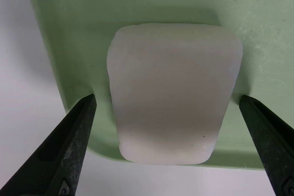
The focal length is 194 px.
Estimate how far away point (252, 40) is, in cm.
10.2
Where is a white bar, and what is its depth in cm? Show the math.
Location: (170, 92)
Edges: (110, 94), (231, 94)
Size in pixels = 231 − 110 = 121 px
Real size ≈ 5.8 cm
Depth = focal length × real size / size in pixels = 194 × 5.8 / 121 = 9.3 cm
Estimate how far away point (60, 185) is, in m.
0.07
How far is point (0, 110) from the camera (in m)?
0.14
